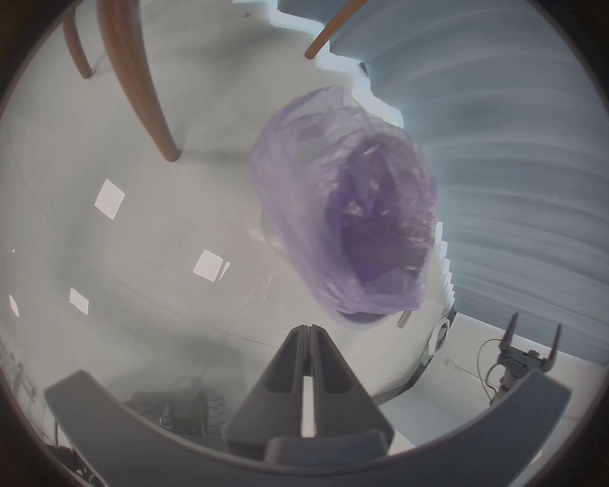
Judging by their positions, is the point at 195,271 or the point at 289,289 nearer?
the point at 195,271

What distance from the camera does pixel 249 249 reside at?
330mm

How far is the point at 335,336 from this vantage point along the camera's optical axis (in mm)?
509

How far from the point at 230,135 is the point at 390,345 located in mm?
1081

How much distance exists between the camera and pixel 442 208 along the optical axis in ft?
2.058

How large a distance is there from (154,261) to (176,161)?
7.72 inches

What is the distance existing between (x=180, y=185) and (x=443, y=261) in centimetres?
135.7

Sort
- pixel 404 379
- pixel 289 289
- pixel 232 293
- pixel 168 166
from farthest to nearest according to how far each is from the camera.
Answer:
pixel 404 379, pixel 289 289, pixel 232 293, pixel 168 166

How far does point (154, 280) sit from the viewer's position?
0.255 metres

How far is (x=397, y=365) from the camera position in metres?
0.932

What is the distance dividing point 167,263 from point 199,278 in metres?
0.072

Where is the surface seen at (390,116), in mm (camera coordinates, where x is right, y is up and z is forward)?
(293, 440, 428)

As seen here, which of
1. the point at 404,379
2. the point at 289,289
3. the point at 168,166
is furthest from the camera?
the point at 404,379

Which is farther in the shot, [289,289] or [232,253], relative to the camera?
[289,289]

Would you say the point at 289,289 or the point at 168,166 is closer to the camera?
the point at 168,166

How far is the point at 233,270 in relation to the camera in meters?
0.323

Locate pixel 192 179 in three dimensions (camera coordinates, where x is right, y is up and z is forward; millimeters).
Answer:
(-207, 122, 254)

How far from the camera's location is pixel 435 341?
3.835ft

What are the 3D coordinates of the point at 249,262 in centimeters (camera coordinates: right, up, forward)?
(-11.6, -3.5, 33.5)

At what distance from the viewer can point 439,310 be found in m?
1.162

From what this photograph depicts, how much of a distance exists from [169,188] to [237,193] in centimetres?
13.2

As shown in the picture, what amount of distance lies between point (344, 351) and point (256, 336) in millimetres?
369

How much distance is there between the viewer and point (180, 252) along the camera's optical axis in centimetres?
26.9
